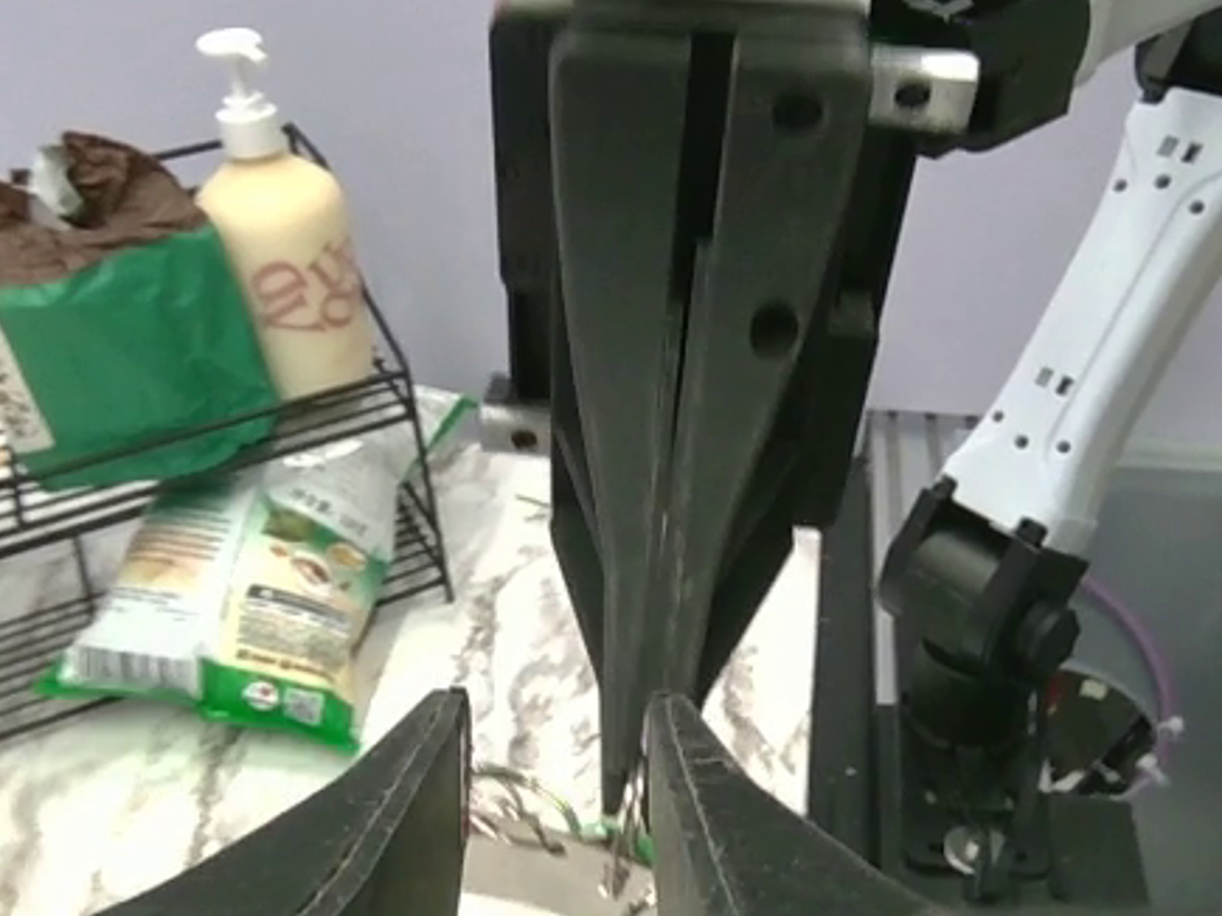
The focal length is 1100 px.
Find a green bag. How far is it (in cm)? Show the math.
Pixel: (105, 338)
Edge pixels: (37, 191), (181, 477)
Apparent size = sqrt((181 - 37)**2 + (477 - 191)**2) = 320 px
Physical size ~ 15.1 cm
Depth = focal length * physical size / apparent size = 1100 * 15.1 / 320 = 51.9 cm
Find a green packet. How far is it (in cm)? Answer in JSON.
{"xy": [237, 608], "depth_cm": 59.1}
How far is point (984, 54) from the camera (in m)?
0.262
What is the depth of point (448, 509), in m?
0.780
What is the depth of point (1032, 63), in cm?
27.5
